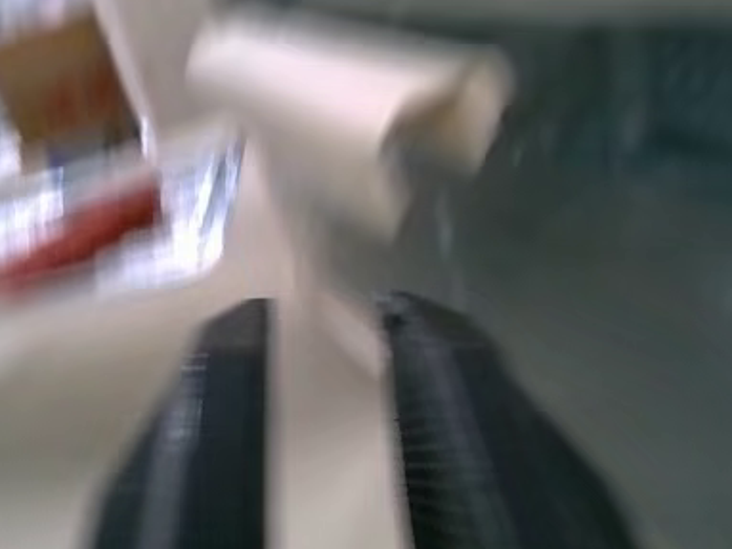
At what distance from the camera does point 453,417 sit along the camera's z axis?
0.233 ft

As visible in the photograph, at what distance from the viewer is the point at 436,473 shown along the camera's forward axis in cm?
6.9

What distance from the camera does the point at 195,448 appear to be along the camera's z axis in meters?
0.066

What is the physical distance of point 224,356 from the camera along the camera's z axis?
78 millimetres
